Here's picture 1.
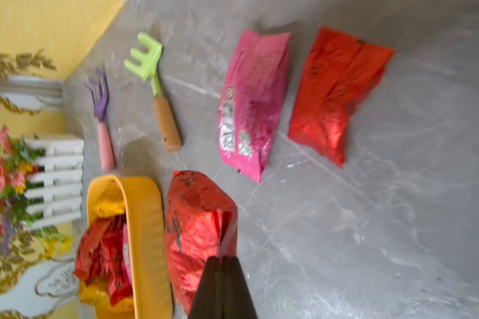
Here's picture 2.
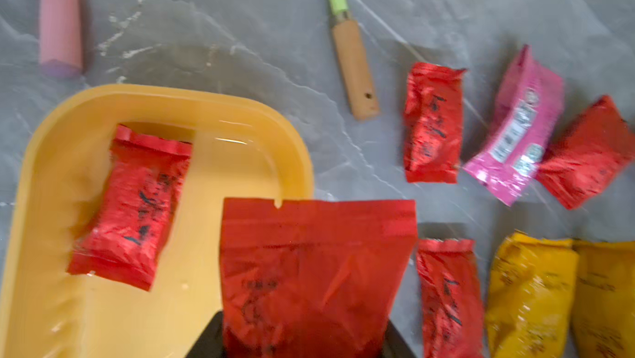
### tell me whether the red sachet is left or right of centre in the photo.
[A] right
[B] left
B

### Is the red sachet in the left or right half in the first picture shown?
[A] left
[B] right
B

